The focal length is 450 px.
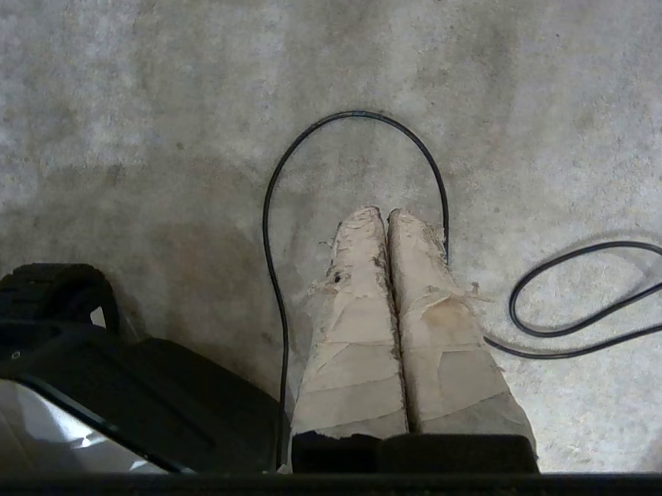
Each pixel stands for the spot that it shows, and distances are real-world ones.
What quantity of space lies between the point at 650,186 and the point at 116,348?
20.43 inches

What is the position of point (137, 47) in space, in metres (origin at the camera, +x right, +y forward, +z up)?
(-0.194, 0.450, 0.202)

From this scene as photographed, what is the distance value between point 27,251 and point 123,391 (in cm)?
30.5

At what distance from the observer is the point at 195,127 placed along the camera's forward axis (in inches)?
18.38

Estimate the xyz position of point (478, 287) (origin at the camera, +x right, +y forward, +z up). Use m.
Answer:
(0.164, 0.487, -0.044)

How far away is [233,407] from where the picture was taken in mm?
448

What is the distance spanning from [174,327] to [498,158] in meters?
0.412

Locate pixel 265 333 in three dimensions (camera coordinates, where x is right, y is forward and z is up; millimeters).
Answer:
(-76, 524, -100)

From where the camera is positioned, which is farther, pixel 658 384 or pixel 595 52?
pixel 658 384

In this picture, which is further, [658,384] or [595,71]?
[658,384]

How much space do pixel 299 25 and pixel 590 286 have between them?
410 mm

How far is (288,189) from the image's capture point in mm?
476

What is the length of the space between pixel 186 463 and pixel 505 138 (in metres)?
0.403

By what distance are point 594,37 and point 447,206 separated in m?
0.209

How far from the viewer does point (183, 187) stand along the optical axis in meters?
0.486

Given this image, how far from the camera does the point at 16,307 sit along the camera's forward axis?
0.405 meters

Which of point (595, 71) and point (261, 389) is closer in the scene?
point (595, 71)

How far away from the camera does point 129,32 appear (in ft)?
1.466

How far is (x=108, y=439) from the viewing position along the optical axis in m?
0.283

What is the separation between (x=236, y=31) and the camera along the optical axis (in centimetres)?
43.8

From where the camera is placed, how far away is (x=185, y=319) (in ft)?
1.735
